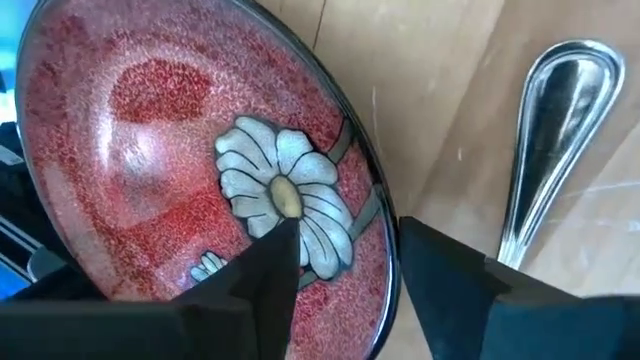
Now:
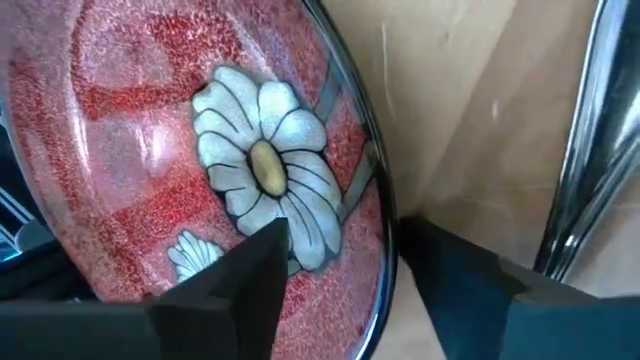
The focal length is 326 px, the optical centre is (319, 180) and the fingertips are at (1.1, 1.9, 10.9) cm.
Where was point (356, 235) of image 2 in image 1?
[366, 250]
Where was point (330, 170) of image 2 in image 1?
[341, 200]
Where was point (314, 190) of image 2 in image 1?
[328, 215]
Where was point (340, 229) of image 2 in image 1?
[352, 246]
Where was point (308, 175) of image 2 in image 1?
[322, 203]
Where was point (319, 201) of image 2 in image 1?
[332, 224]
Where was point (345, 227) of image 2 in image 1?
[356, 244]
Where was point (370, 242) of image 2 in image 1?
[379, 256]
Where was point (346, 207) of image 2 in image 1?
[357, 229]
